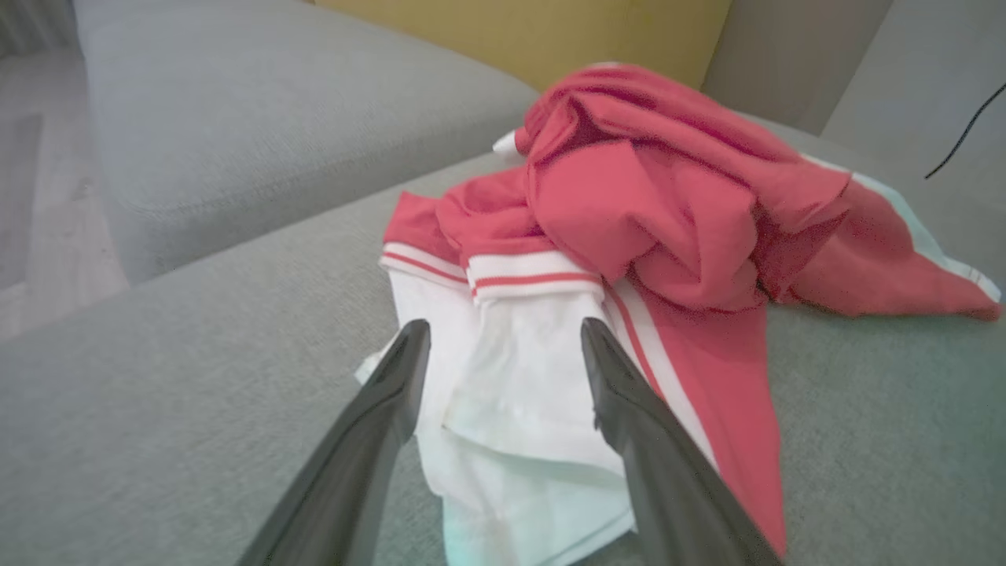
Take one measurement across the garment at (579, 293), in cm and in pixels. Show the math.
Real span ≈ 17.3 cm
Edges: (460, 184), (779, 476)
Apparent span = √((779 - 460)² + (476 - 184)²) = 432 px
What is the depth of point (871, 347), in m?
0.189
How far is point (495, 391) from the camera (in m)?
0.134
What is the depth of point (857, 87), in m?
0.754
